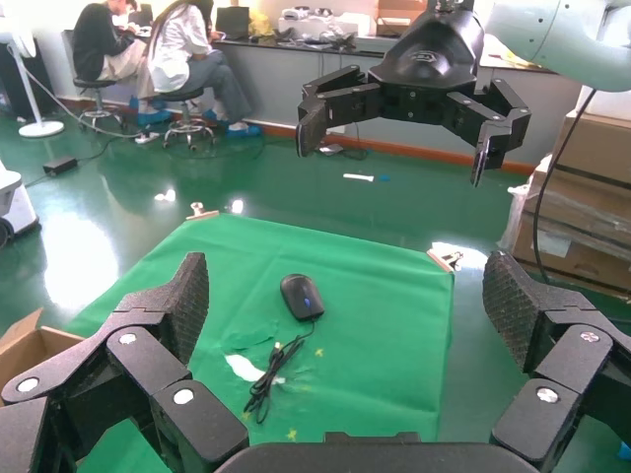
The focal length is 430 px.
The Euclidean distance from the black mouse at pixel (303, 297) to the surface at (16, 339) measures 1.4 ft.
Depth-wise, the surface at (228, 43) exceeds the black mouse at pixel (303, 297) by 7.9 ft.
The distance between the lens and the surface at (370, 141) is 10.2 ft.
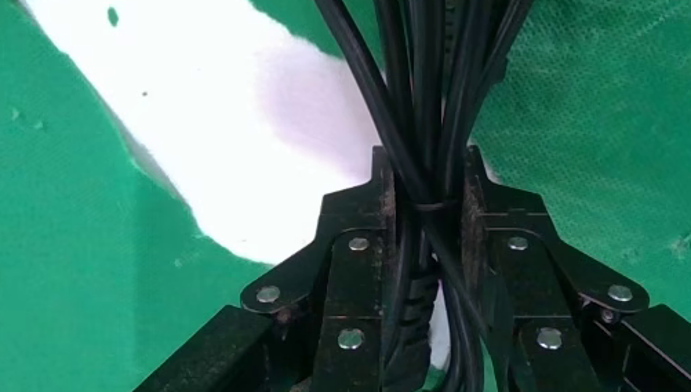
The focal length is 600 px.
The Euclidean distance from the surface at (451, 159) to the surface at (133, 218) measures 0.4 ft.
The distance between the lens and the surface at (235, 185) is 0.7 ft.
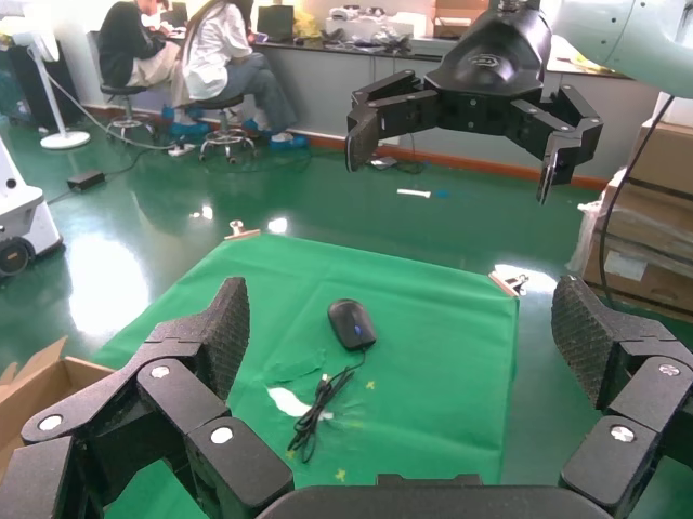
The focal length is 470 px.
The Euclidean distance from the black mouse at pixel (351, 323) to the surface at (108, 231) measures 6.2 ft.
The distance between the lens and the black mouse at pixel (351, 323) is 2.4 ft.
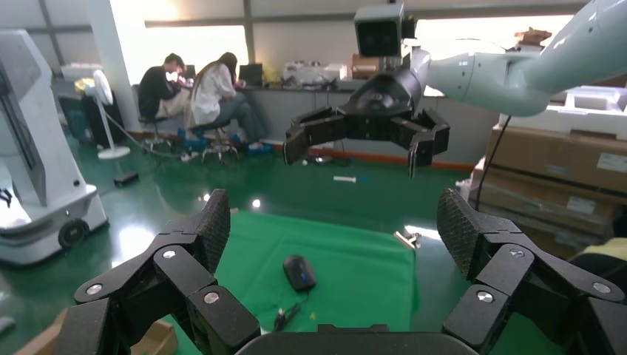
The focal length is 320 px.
The Euclidean distance from the surface at (509, 190) to the mouse at pixel (300, 272) measures 4.1 ft.
The distance between the lens and the mouse at pixel (300, 272) is 2.3 ft.
